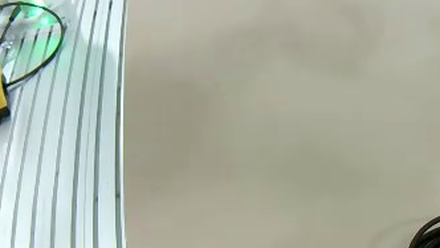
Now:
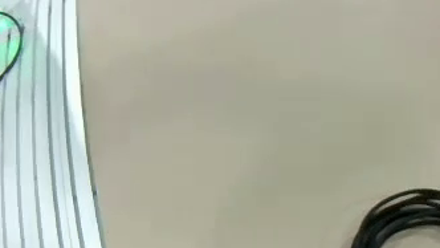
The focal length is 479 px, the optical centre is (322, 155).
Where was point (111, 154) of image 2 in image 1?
[144, 144]
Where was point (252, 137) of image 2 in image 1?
[298, 143]
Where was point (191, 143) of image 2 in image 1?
[232, 143]
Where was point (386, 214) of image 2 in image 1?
[438, 234]
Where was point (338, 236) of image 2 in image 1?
out of view
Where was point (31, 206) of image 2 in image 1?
[47, 199]
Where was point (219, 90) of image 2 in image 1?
[266, 95]
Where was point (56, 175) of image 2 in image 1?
[78, 172]
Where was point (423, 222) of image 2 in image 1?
out of view
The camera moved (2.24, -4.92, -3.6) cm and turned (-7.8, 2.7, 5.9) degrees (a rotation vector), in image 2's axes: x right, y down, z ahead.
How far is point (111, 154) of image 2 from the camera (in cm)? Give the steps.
Same point in image 1: (144, 144)
Lens distortion: too large to triangulate
Depth ≈ 46.2 cm
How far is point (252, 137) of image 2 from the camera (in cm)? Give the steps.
Same point in image 1: (298, 143)
Lens distortion: small
With the camera's turn undone = (298, 143) rotated by (7.8, -2.7, -5.9) degrees = (270, 81)
Disparity in y = 81 - 137 = -56 px
Pixels from centre = 81 - 155 = -74 px
Depth = (focal length × move down - pixels from centre × move ahead) / disparity = (479 × (-4.92) - (-74) × (-3.6)) / (-56) = (-2356.68 - 266.4) / (-56) = -2623.08 / (-56) = 46.8 cm
